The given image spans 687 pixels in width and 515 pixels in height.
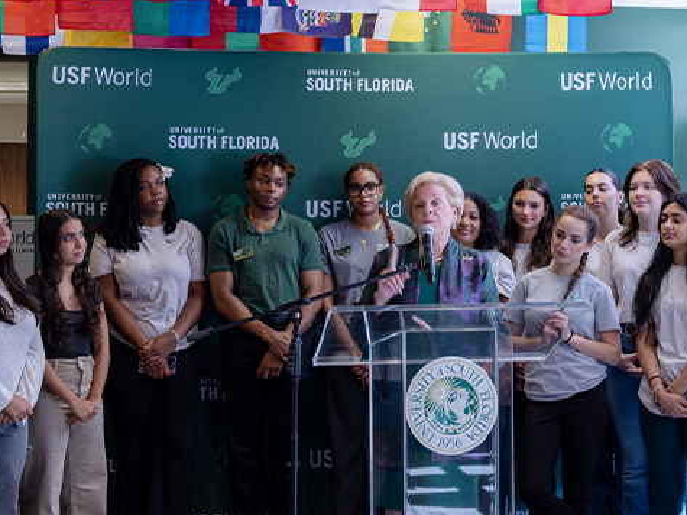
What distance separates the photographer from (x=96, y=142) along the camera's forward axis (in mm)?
5491

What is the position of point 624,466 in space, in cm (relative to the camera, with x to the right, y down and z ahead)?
(122, 91, 475)

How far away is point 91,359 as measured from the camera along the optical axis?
4.72m

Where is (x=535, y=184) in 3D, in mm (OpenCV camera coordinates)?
(918, -348, 5240)

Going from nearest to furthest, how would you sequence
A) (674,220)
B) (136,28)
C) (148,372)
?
(674,220), (148,372), (136,28)

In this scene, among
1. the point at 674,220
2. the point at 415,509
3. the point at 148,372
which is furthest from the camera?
the point at 148,372

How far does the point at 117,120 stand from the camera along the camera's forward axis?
18.1 ft

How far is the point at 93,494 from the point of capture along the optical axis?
473 centimetres

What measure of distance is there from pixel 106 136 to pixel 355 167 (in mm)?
1230

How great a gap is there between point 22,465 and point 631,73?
351 centimetres

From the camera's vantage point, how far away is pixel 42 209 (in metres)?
5.40

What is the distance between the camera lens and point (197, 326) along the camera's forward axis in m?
5.37

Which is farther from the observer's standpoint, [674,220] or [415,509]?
[674,220]

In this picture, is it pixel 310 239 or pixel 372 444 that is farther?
pixel 310 239

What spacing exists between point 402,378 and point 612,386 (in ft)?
5.71

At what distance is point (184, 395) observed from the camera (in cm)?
508

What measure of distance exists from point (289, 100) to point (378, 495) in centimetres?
265

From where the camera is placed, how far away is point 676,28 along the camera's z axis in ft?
32.2

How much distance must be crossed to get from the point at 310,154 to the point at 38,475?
2031 mm

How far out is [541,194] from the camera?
5.23 meters

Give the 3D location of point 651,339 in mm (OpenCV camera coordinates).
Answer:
(1201, 319, 4248)

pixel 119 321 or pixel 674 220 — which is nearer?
pixel 674 220

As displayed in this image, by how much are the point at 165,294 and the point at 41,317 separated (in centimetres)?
70
